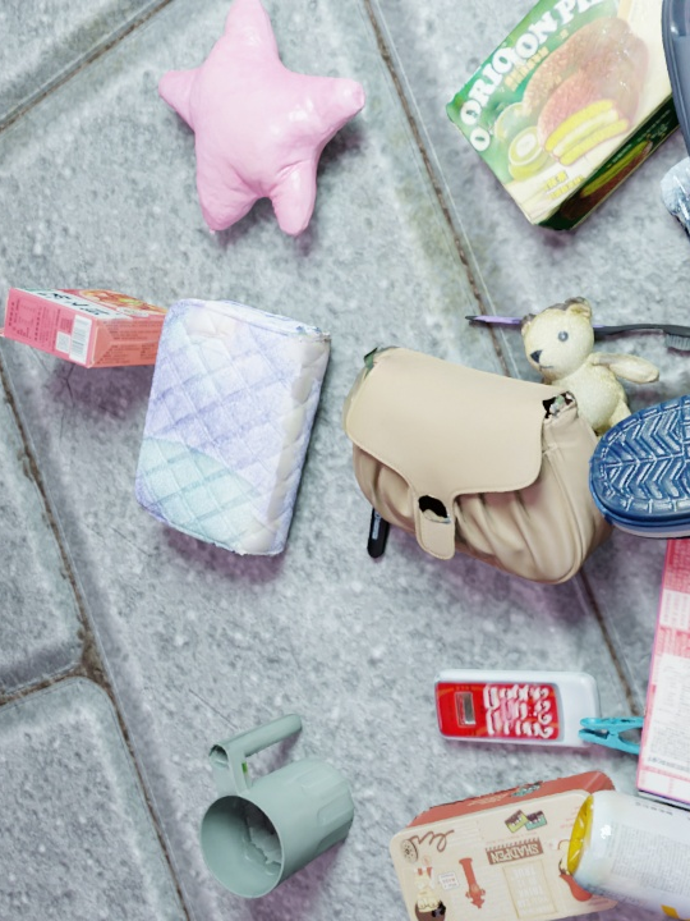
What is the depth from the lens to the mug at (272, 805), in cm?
95.7
